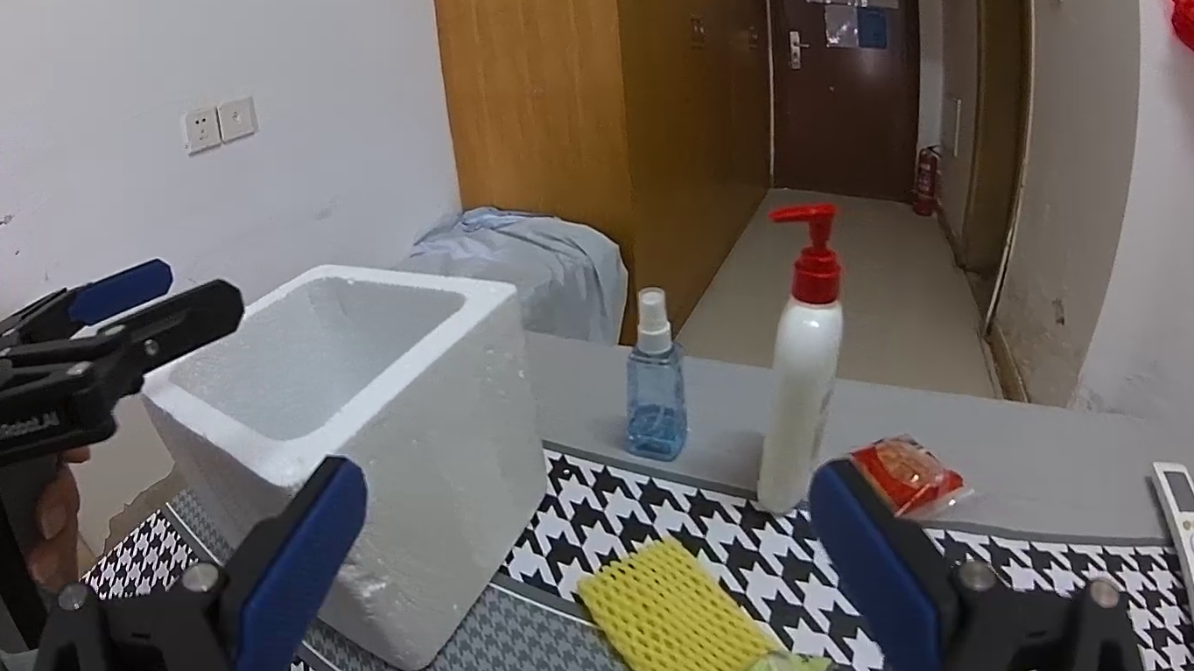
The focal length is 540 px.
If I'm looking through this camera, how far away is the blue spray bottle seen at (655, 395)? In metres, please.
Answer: From where the picture was taken, the blue spray bottle seen at (655, 395) is about 0.364 metres away.
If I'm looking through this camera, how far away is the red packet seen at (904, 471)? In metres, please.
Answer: From where the picture was taken, the red packet seen at (904, 471) is about 0.306 metres away.
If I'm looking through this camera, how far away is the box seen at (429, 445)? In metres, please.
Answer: From where the picture was taken, the box seen at (429, 445) is about 0.235 metres away.
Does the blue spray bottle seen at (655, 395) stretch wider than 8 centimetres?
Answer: No
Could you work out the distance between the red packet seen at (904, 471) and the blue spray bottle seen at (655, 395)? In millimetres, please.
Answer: As the crow flies, the red packet seen at (904, 471) to the blue spray bottle seen at (655, 395) is 186 millimetres.
